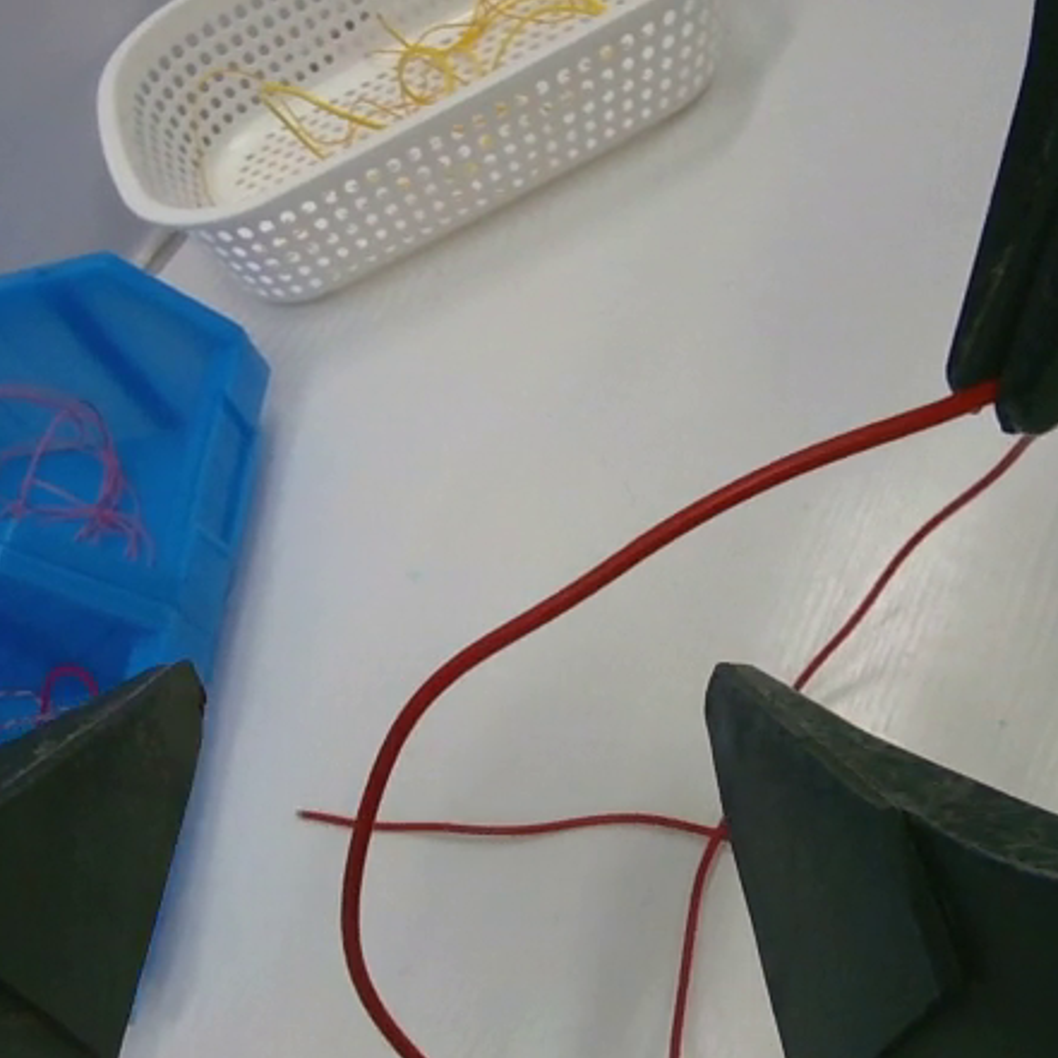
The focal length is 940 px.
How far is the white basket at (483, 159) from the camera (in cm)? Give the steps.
True size ≈ 28.1 cm
Edges: (101, 146), (617, 146)
Size in the image = 617 − 101 = 516 px
Depth = focal length × true size / size in the image = 940 × 28.1 / 516 = 51.2 cm
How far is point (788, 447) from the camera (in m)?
0.395
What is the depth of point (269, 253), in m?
0.480
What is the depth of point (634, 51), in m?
0.458
